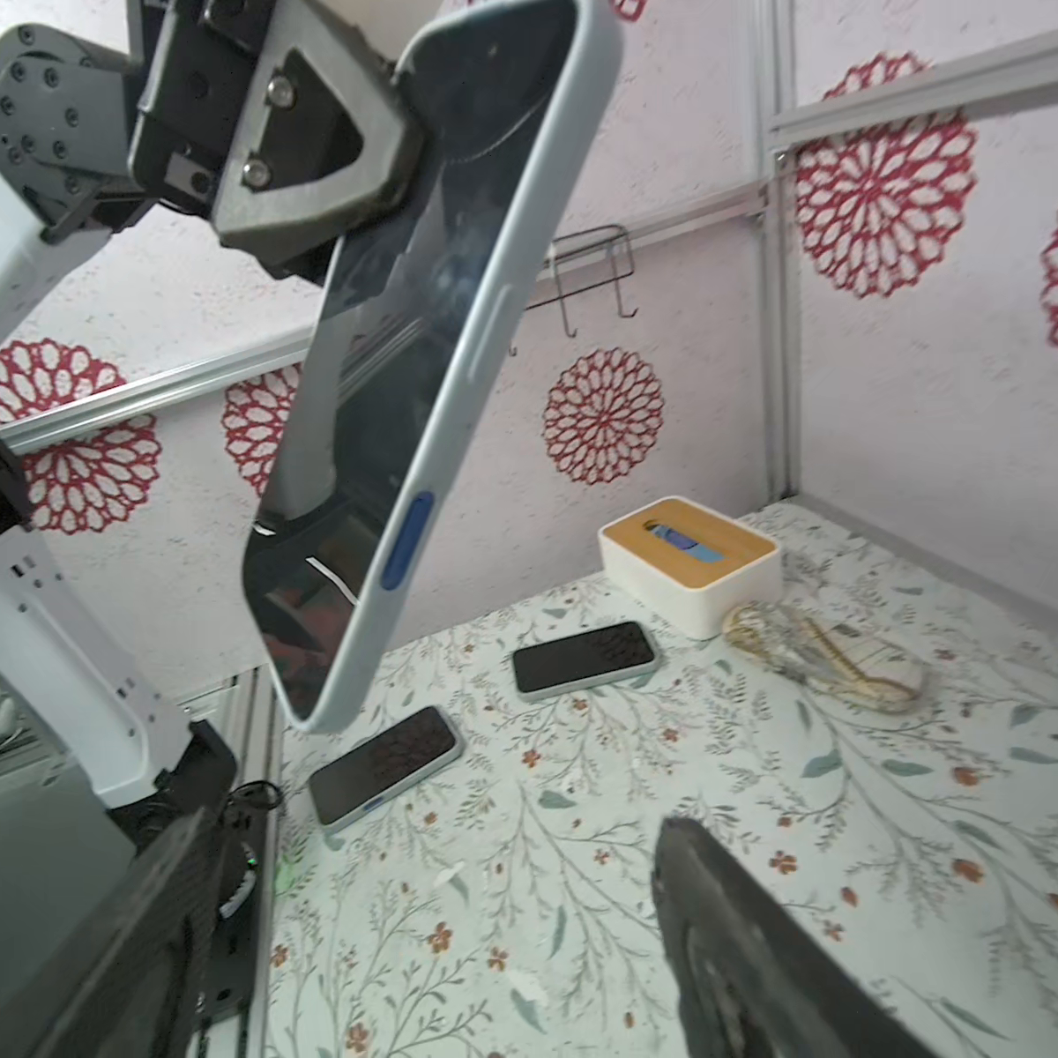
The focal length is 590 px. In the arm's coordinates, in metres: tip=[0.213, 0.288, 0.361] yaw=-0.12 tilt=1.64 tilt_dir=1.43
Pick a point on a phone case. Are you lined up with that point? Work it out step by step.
Phone case: pixel (595, 49)
Spot straight below the gripper: below the image
Gap right in the image ≈ 0.054 m
Gap up in the image ≈ 0.050 m
Image right, in the arm's axes = (cos(yaw), sin(yaw)) = (cos(-0.12), sin(-0.12)) = (0.993, -0.120)
Image up, in the arm's axes = (-sin(yaw), cos(yaw)) = (0.120, 0.993)
Move = gap right · image right + gap up · image up = 0.054 · (0.993, -0.120) + 0.050 · (0.120, 0.993) = (0.060, 0.043) m
Goal = tip + move = (0.213, 0.288) + (0.060, 0.043) = (0.273, 0.331) m
Distance to move = √(0.060² + 0.043²) = 0.074 m
Lined up (within 0.02 m)? 0.074 ≥ 0.02, so no
